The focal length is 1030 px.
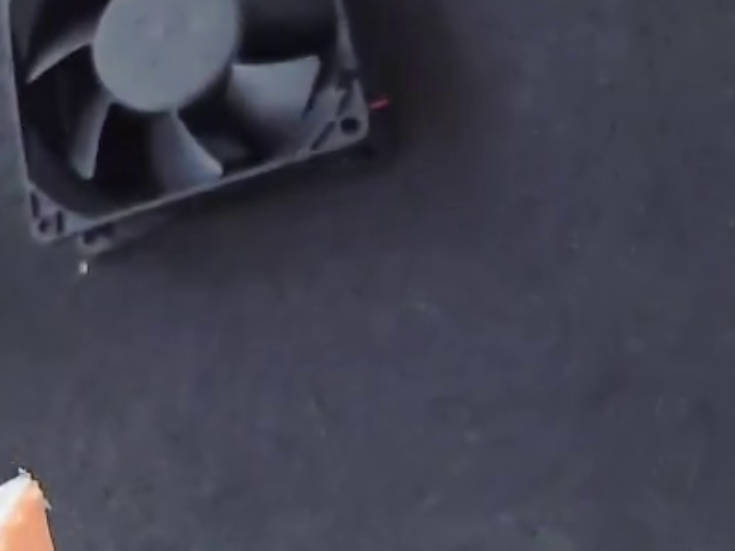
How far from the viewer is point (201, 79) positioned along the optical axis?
25.3 cm

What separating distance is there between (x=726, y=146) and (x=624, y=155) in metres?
0.029

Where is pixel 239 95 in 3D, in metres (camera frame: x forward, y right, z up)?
(0.255, -0.033, 0.046)

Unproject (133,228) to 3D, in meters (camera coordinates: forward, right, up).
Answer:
(0.283, -0.066, 0.014)

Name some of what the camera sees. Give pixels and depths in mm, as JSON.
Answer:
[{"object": "cooling fan", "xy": [185, 56], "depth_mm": 254}]

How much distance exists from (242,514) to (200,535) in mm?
14

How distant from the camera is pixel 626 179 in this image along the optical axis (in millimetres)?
265

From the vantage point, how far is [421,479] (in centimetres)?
26.6

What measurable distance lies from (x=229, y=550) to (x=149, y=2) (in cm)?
15.0

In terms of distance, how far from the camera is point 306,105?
25.2 cm

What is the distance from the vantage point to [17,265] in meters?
0.291

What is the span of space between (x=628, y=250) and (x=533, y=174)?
32mm

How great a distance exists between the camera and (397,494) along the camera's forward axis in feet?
0.874

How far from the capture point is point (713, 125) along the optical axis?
263 millimetres

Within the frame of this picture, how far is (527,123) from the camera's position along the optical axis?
27.1cm
